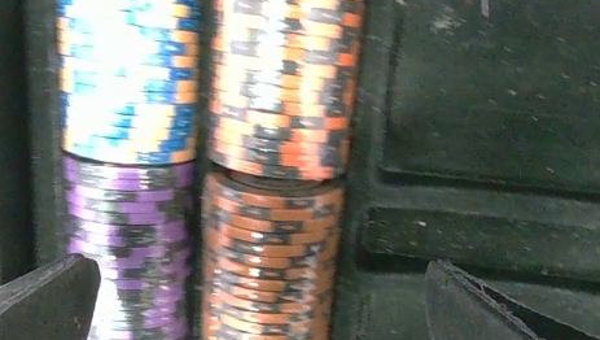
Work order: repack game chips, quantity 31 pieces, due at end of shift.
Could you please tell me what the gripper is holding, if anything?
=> Nothing, it looks empty
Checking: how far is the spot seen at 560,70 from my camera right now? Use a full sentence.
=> Seen from the camera, the spot seen at 560,70 lies at a depth of 0.166 meters.
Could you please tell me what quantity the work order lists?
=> 31 pieces
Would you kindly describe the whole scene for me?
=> Several rows of round, chip-like discs in different color patterns lie in the slots of a dark, speckled tray. The right side of the tray looks empty, with raised ridges and recessed areas. Two dark gripper fingers reach in from the lower corners.
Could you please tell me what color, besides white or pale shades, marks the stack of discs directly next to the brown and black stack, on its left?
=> Purple
